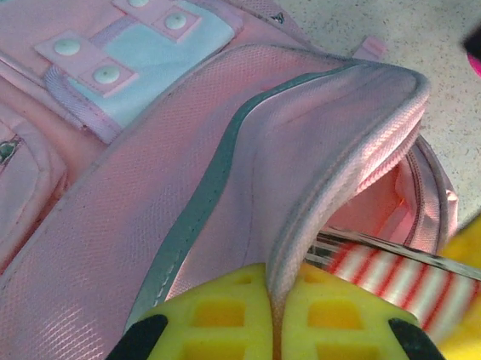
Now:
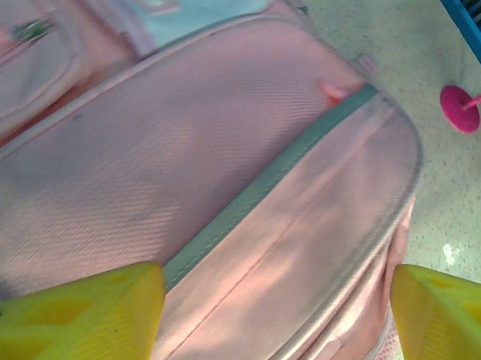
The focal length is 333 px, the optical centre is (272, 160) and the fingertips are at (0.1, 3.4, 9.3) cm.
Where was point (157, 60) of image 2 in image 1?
[116, 146]
